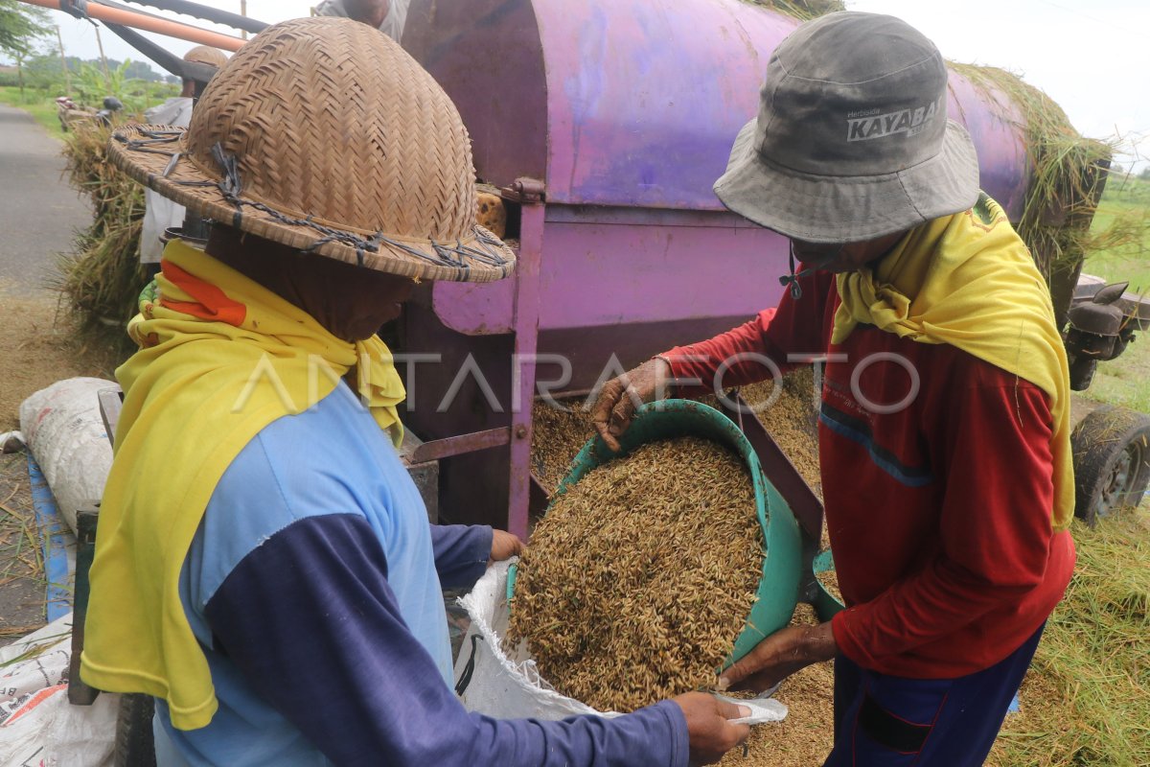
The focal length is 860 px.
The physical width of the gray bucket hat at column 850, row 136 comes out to 28 cm.
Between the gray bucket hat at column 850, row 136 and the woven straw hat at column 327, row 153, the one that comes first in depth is the woven straw hat.
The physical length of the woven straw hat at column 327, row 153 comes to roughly 36 cm.
